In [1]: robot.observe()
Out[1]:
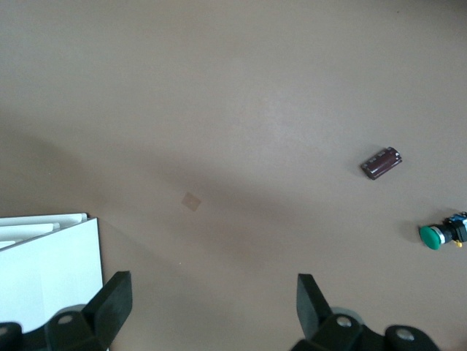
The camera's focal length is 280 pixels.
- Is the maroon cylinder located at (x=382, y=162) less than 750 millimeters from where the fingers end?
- Yes.
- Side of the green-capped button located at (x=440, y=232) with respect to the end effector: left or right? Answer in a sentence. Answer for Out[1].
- I'm going with right.
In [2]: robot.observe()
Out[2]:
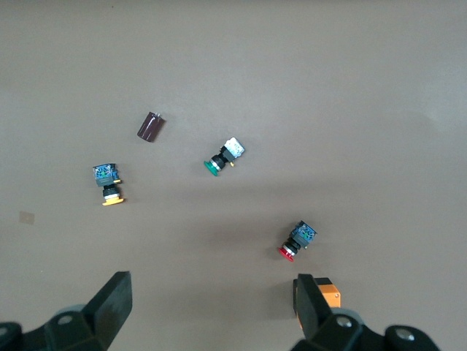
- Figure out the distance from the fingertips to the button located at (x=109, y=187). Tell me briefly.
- About 444 millimeters.
